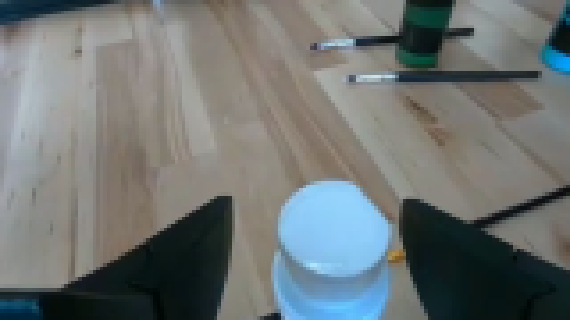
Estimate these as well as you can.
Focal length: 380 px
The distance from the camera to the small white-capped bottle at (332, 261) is 85 millimeters.
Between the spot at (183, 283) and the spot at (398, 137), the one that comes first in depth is the spot at (183, 283).
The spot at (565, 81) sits 274 millimeters from the camera.
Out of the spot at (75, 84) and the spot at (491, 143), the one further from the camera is the spot at (75, 84).
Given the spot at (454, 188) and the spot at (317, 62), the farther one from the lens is the spot at (317, 62).
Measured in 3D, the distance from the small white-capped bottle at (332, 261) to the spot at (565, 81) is 283 millimeters.
